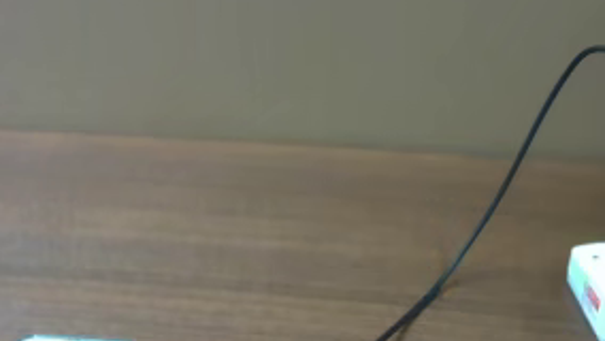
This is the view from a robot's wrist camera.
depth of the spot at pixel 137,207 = 56 cm
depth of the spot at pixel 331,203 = 55 cm
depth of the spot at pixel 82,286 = 47 cm
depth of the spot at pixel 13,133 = 72 cm
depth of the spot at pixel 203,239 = 51 cm
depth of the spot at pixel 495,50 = 58 cm
